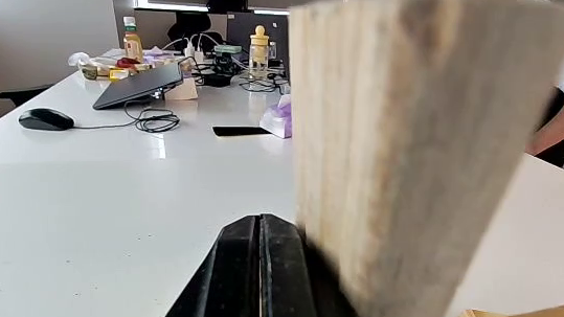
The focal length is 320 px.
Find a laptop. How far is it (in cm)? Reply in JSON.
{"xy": [137, 88], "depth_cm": 85.7}
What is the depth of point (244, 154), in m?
0.607
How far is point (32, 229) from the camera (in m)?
0.371
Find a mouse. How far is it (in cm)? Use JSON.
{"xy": [50, 119], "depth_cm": 66.1}
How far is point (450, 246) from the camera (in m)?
0.063
